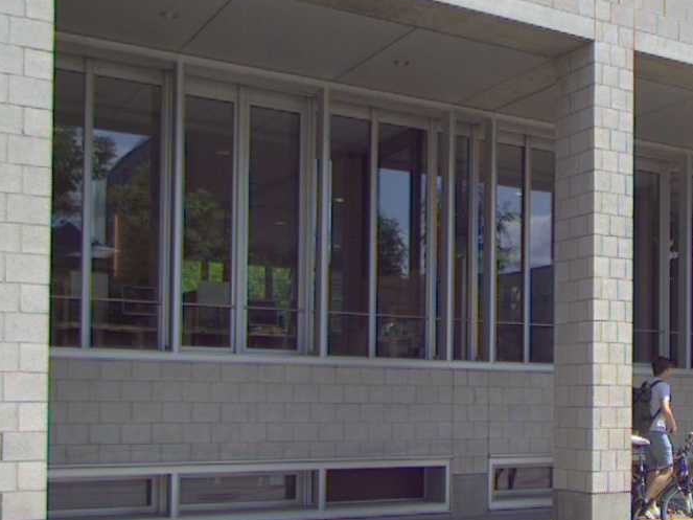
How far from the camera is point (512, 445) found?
12.3 metres

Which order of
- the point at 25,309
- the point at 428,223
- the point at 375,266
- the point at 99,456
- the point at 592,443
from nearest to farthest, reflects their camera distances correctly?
the point at 25,309
the point at 592,443
the point at 99,456
the point at 428,223
the point at 375,266

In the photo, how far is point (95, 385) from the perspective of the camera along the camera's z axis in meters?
10.3

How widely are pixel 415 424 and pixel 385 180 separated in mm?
3839

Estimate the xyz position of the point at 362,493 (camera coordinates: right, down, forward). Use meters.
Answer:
(0.18, 2.62, 11.92)

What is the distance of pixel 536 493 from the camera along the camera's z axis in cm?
1236

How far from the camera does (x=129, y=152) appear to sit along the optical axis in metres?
16.6

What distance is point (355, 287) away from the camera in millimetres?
14836

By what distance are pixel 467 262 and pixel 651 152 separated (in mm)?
3430

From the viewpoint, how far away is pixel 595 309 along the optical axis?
9714 millimetres

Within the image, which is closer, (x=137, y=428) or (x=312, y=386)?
(x=137, y=428)

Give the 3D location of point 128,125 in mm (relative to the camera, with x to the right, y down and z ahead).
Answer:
(-2963, -1748, 14975)

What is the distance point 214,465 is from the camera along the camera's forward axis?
1068 centimetres

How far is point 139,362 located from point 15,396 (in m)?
3.04

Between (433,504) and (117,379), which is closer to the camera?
(117,379)

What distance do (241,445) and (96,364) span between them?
1.65 m

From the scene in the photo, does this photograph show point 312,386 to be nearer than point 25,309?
No

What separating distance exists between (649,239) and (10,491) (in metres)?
9.68

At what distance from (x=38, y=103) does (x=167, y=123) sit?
310 cm

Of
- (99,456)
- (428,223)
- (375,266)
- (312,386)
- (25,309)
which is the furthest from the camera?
(375,266)

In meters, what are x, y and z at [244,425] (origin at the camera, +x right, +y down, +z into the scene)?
(-1.06, 1.66, 10.87)

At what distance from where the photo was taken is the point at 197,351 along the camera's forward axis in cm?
1074

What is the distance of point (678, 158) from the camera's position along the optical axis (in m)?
14.0
